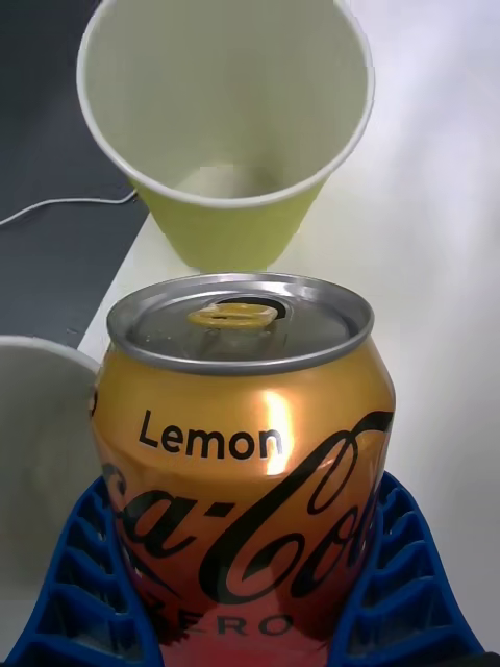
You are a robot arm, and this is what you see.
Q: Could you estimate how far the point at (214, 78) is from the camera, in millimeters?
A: 392 millimeters.
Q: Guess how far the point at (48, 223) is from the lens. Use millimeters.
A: 1330 millimeters.
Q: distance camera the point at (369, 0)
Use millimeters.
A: 594 millimeters.
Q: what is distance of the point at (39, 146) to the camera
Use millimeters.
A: 1386 millimeters.
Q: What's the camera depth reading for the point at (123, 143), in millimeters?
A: 336 millimeters.
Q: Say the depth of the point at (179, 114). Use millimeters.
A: 413 millimeters.
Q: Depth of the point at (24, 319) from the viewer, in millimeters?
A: 1257 millimeters.
